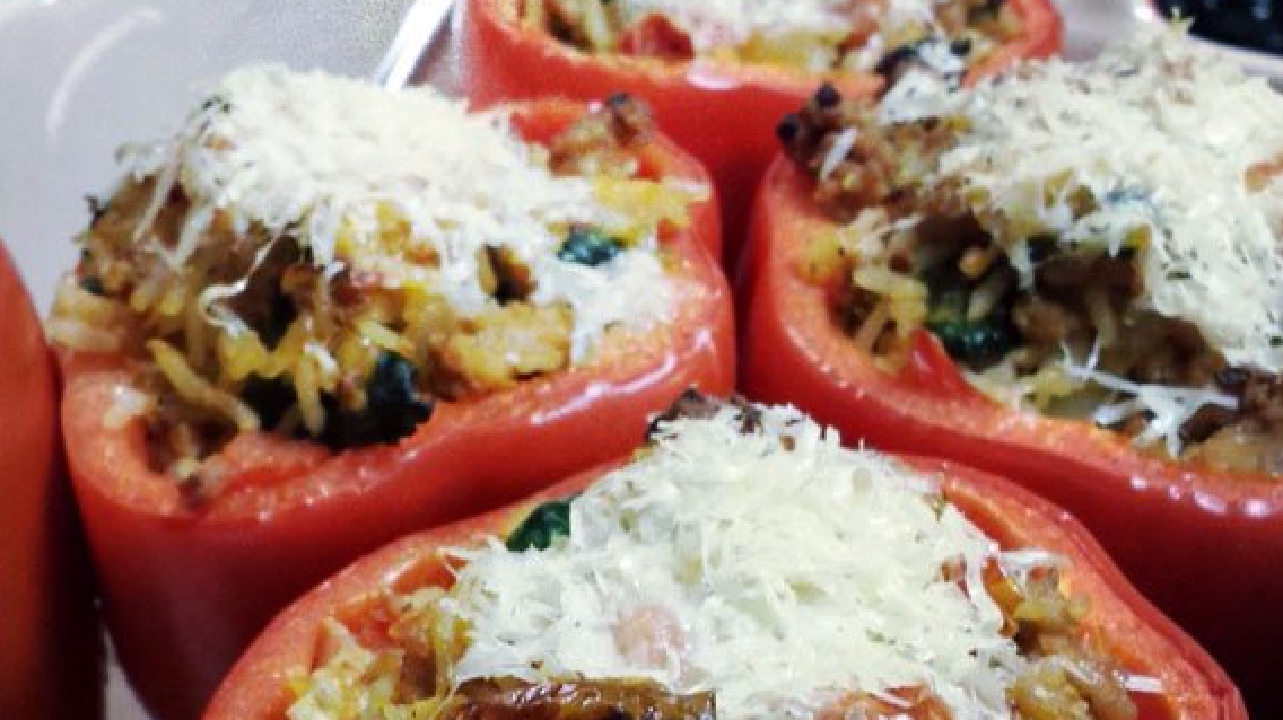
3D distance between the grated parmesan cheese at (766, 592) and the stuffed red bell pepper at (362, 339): 6.4 centimetres.
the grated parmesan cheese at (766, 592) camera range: 24.0 centimetres.
